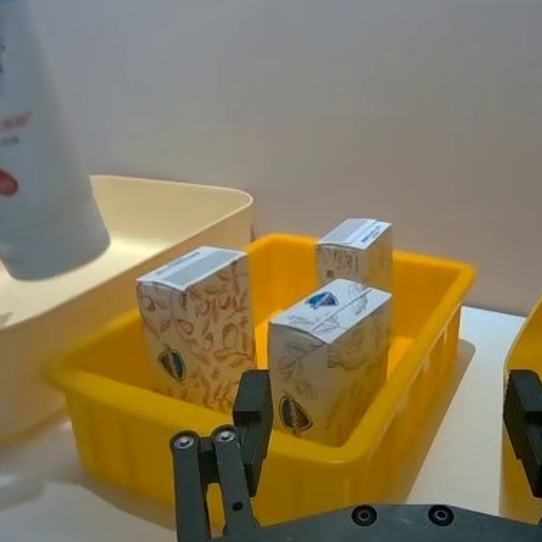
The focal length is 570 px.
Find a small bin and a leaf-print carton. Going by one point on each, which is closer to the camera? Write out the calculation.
Small bin: at (125, 423), depth ≈ 26.8 cm
Leaf-print carton: at (196, 301), depth ≈ 30.7 cm
Compare the depths: 26.8 < 30.7
Closer to the camera: small bin
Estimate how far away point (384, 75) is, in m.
0.484
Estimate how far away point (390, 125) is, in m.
0.498
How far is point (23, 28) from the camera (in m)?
0.223
